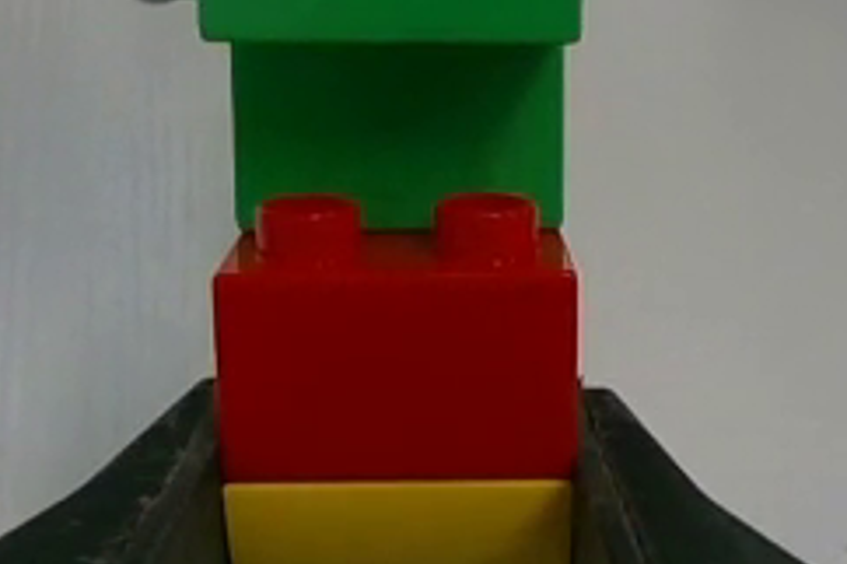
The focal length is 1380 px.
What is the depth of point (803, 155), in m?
0.463
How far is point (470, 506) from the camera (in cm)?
12.4
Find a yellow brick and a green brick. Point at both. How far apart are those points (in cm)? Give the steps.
Yellow brick: at (306, 537), depth ≈ 12.5 cm
Green brick: at (400, 127), depth ≈ 12.7 cm
Gap in the image plane ≈ 3.8 cm
Depth gap = 12.7 − 12.5 = 0.2 cm
Straight-line distance = √(gap in the image plane² + depth gap²) = √(3.8² + 0.2²) = 3.8 cm
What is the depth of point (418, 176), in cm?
12.9
